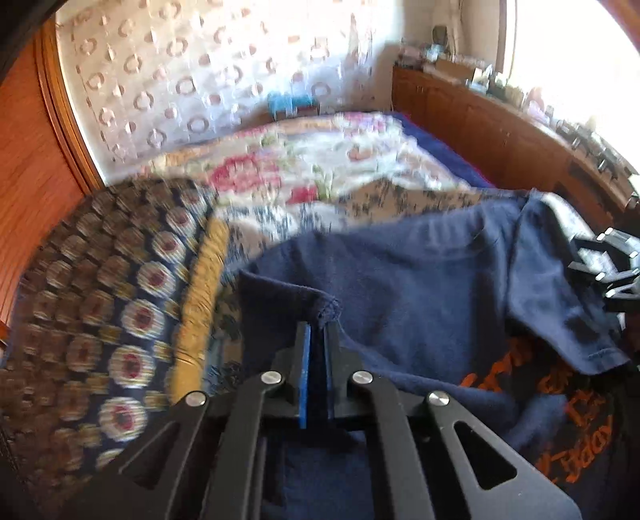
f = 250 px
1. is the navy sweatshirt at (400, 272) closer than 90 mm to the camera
no
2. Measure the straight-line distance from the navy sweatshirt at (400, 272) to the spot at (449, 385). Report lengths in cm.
~8.4 cm
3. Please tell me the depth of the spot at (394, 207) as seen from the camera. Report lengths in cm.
I'd estimate 48.9 cm.
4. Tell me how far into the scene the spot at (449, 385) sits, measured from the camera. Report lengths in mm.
About 107 mm.
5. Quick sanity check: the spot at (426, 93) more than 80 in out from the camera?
no
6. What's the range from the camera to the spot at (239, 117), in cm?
Approximately 146.0 cm.
